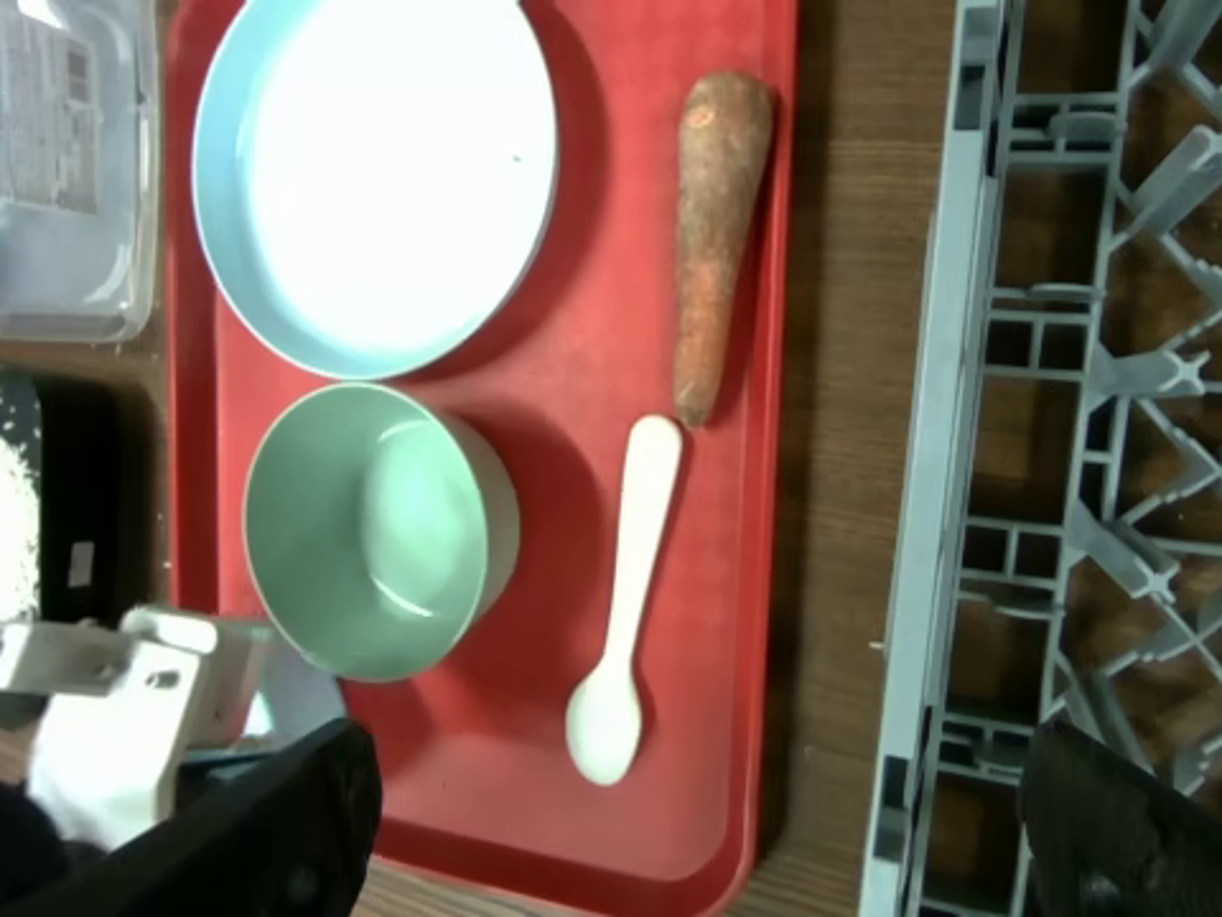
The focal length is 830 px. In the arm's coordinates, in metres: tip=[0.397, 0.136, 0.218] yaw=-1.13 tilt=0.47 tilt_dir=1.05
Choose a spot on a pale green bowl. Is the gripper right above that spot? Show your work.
Pale green bowl: pixel (380, 541)
Going straight down, the gripper lands at: (868, 524)
Gap right in the picture ≈ -0.221 m
Gap up in the picture ≈ -0.018 m
Picture right, in the arm's axes = (cos(yaw), sin(yaw)) = (cos(-1.13), sin(-1.13)) = (0.427, -0.904)
Picture up, in the arm's axes = (-sin(yaw), cos(yaw)) = (0.904, 0.427)
Move = gap right × picture right + gap up × picture up = -0.221 × (0.427, -0.904) + (-0.018) × (0.904, 0.427) = (-0.111, 0.192) m
Goal = tip + move = (0.397, 0.136) + (-0.111, 0.192) = (0.286, 0.328) m
Length of the move = √((-0.111)² + 0.192²) = 0.222 m
Lined up (within 0.02 m)? 0.222 ≥ 0.02, so no
